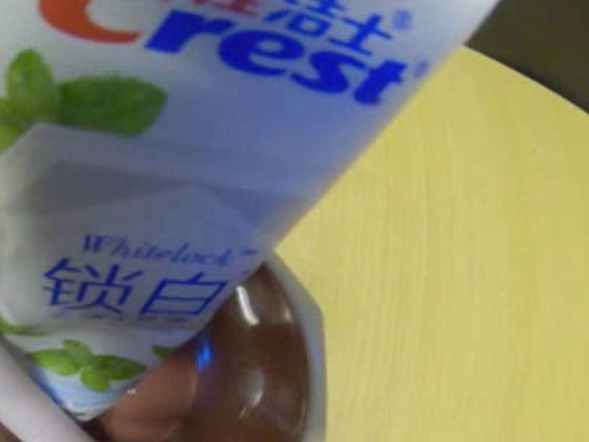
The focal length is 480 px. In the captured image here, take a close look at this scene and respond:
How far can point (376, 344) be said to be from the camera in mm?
206

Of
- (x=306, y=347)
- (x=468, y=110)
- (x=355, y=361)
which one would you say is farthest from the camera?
(x=468, y=110)

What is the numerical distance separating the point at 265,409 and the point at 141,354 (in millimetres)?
27

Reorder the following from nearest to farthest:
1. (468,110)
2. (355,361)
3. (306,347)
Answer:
(306,347)
(355,361)
(468,110)

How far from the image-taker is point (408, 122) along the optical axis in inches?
10.39

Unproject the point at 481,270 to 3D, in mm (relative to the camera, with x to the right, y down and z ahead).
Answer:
(107, 25, 244)

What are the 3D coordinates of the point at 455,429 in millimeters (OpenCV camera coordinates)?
(92, 108, 204)

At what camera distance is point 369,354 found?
0.203 metres

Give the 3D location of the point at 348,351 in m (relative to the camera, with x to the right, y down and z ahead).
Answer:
(0.027, 0.063, 0.199)

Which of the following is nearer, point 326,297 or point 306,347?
point 306,347

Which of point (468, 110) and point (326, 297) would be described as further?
point (468, 110)

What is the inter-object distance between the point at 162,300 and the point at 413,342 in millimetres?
175

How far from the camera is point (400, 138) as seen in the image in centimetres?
25.6

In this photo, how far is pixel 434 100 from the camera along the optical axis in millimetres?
283

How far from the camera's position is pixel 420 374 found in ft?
0.679

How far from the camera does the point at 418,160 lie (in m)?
0.256

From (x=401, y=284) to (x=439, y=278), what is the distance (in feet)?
0.081

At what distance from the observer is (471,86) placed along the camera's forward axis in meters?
0.308

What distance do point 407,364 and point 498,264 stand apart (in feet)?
0.306

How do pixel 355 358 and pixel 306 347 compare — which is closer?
pixel 306 347

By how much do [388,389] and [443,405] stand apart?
3.5 cm

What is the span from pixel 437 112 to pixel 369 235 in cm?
11.7

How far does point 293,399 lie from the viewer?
7.7 centimetres
